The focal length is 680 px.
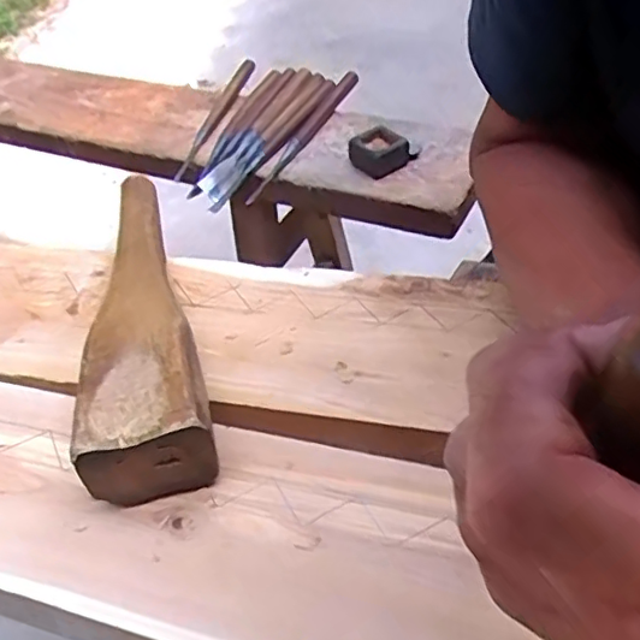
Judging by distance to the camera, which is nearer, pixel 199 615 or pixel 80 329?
pixel 199 615

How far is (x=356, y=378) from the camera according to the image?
39.5 centimetres

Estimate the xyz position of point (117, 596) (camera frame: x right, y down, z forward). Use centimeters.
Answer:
(-9.2, 12.6, 31.0)

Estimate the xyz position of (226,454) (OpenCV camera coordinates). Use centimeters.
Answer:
(-4.9, 7.0, 35.6)

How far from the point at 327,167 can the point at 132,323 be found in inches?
15.86

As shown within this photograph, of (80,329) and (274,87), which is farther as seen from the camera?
(274,87)

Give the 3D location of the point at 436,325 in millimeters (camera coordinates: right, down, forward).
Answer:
(71, 3, 418)

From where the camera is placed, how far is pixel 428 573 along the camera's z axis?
0.305 m

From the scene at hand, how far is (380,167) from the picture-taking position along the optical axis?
0.706 meters

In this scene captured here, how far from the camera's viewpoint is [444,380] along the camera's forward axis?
1.260 feet

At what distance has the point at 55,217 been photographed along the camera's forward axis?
1.185m

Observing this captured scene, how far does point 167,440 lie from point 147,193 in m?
0.249

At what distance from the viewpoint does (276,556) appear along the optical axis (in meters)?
0.317

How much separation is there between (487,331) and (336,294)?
99 mm

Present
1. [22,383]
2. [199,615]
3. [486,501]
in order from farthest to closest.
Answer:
[22,383], [199,615], [486,501]

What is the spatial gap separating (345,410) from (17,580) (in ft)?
0.603

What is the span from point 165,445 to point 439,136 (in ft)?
1.798

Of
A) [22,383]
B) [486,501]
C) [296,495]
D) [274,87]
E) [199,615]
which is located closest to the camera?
[486,501]

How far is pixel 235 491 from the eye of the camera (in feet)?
1.127

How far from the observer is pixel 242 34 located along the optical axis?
2145 millimetres

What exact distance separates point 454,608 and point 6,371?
1.003ft

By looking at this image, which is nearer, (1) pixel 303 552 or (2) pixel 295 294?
(1) pixel 303 552

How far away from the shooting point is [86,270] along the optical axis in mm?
486
